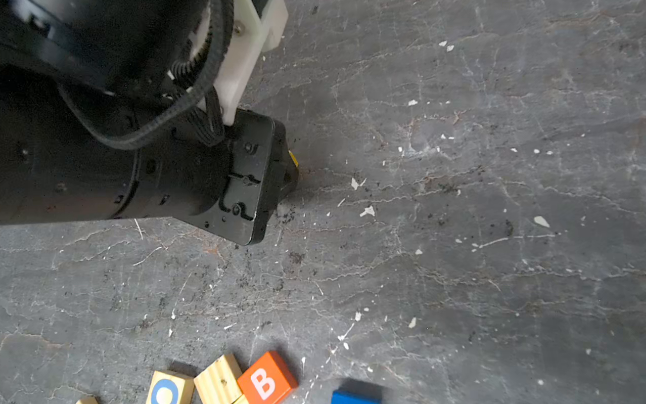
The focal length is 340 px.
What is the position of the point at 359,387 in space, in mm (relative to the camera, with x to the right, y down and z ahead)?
(24, 115, 216)

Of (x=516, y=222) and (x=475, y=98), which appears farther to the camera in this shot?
(x=475, y=98)

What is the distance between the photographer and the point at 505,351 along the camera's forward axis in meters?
0.201

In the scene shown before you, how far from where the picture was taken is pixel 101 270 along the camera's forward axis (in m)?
0.311

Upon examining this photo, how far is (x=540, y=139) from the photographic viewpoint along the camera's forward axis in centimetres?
24.0

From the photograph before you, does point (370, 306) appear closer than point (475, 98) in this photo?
Yes

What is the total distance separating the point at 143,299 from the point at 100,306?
48mm

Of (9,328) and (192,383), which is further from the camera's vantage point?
(9,328)

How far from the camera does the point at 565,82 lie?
0.816 ft

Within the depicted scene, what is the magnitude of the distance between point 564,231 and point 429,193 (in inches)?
3.33

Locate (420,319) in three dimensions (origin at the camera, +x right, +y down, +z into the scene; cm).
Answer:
(6.4, 7.3, 22.0)

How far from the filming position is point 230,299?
26.4 cm

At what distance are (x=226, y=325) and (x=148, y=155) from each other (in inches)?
6.30

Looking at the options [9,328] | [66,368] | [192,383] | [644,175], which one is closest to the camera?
[644,175]

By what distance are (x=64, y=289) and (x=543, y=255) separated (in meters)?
0.405

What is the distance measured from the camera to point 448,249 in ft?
0.759

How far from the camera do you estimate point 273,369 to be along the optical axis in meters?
0.221

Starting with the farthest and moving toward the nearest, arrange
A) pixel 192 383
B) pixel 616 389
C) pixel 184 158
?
pixel 192 383, pixel 616 389, pixel 184 158

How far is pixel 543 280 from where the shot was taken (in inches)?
8.25

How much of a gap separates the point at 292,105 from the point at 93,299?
247 millimetres

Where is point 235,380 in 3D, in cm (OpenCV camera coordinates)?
(-6.2, 11.7, 22.6)

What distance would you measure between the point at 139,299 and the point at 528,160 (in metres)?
0.323

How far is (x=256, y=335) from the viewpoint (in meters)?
0.248
